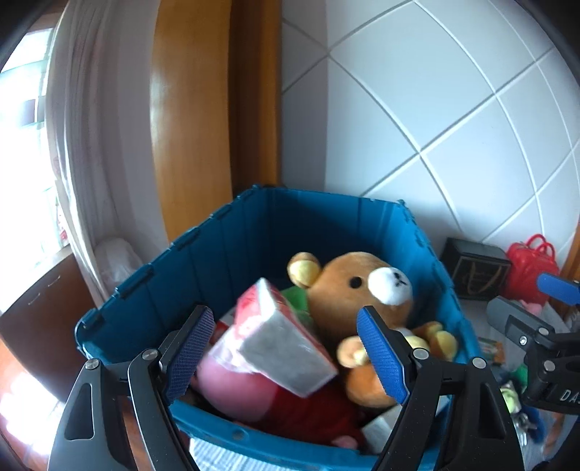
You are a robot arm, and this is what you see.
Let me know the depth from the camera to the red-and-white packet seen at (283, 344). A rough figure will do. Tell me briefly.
Close to 6 in.
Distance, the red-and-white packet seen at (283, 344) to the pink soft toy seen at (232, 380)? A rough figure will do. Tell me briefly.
About 3 in.
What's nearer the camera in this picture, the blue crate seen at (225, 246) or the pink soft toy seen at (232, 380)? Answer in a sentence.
The nearer one is the pink soft toy.
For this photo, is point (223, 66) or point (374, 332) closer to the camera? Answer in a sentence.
Point (374, 332) is closer.
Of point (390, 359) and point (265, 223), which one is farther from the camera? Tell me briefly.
Point (265, 223).
